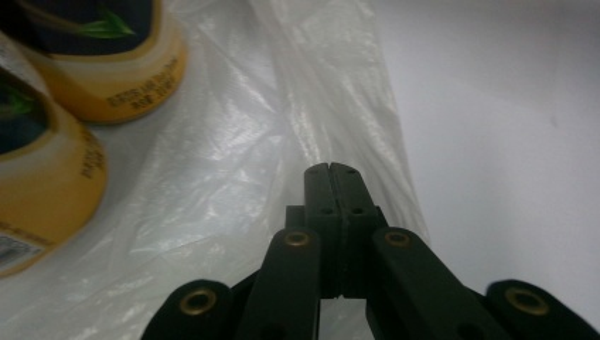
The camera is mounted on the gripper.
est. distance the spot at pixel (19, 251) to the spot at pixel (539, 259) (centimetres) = 17.6
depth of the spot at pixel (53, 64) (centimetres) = 9.8
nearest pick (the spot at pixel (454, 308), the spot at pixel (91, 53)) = spot at pixel (454, 308)
